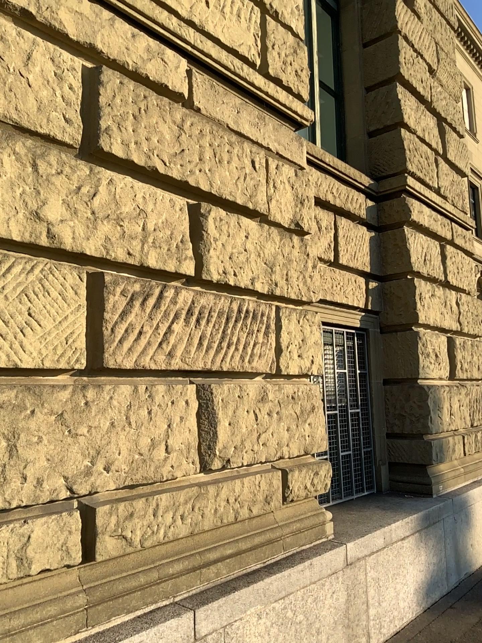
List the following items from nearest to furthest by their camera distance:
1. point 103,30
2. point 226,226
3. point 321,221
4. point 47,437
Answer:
point 47,437
point 103,30
point 226,226
point 321,221

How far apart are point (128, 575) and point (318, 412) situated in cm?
165

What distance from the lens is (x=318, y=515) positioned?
11.2 feet

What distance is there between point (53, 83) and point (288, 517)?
2641mm

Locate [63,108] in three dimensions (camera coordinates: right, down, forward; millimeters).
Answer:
(-800, -932, 2408)

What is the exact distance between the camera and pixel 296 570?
304 centimetres

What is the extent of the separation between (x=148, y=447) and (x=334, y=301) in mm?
2589

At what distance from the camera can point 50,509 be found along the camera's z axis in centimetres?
208

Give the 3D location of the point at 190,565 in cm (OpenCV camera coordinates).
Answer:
(-24, 122, 260)

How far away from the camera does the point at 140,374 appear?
252 centimetres

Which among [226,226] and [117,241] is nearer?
[117,241]

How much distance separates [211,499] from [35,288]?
1390 millimetres

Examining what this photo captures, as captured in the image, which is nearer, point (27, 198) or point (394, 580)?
point (27, 198)

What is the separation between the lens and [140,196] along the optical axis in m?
2.62

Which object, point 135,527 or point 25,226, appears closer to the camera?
point 25,226

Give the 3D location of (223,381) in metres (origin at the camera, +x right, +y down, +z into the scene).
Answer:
(-0.09, 0.37, 2.92)

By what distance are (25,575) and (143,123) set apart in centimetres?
209

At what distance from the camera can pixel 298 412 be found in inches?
132

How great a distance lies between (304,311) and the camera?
11.9 ft

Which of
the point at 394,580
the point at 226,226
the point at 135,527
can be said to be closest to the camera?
the point at 135,527

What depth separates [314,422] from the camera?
11.4 ft

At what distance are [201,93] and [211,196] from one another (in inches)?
25.2

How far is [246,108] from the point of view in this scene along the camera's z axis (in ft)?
11.5
